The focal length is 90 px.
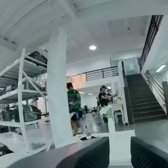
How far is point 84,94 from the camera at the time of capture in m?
6.797

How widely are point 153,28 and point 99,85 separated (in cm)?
455.3

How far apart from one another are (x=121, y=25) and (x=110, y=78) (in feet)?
10.980

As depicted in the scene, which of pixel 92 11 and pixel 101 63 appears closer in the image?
pixel 92 11

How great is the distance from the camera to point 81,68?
7.371 metres

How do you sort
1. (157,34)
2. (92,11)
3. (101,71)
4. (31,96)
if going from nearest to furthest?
(92,11), (31,96), (157,34), (101,71)

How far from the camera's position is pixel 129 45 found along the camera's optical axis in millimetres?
5253

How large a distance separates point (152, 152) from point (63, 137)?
155.6 cm

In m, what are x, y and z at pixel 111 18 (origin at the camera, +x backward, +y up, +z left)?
(-1.493, 1.201, -0.412)

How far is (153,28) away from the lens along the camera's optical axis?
257.3 centimetres

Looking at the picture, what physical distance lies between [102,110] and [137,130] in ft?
5.948

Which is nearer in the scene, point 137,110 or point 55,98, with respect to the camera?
point 55,98

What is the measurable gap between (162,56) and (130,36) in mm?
3018

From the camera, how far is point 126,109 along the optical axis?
265.3 centimetres

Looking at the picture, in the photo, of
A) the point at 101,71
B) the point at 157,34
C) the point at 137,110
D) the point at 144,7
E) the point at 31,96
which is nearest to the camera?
the point at 144,7

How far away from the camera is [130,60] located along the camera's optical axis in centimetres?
560.3

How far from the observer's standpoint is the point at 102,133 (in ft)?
3.562

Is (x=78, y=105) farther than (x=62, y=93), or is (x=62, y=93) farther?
(x=78, y=105)

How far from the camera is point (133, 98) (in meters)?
3.544

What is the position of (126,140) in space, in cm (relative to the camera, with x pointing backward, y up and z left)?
(-71.9, -53.7, -36.8)

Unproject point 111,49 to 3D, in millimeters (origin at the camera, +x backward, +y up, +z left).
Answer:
(-5775, 2269, -1669)

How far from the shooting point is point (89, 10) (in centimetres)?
155.8

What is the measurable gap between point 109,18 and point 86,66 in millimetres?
5703
